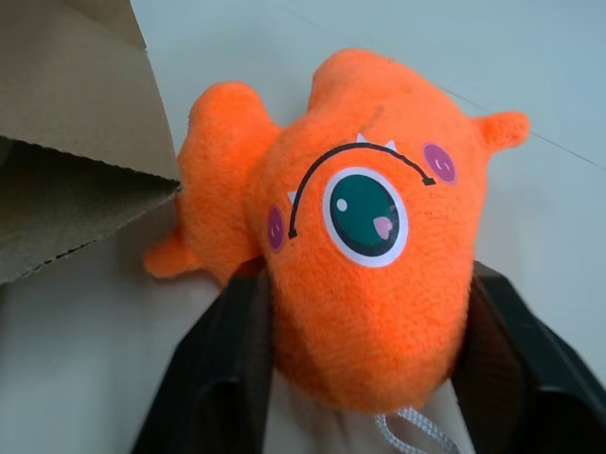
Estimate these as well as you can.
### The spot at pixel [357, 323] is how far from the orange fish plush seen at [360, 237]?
About 1.7 cm.

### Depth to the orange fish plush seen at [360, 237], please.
About 7.4 cm.

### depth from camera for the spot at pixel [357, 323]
About 6.9 cm.

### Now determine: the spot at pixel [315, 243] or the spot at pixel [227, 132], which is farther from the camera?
The spot at pixel [227, 132].

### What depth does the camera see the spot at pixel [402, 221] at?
About 7.4 cm.

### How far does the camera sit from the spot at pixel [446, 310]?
About 7.1 cm.

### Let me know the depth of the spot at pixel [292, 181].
About 8.6 cm.

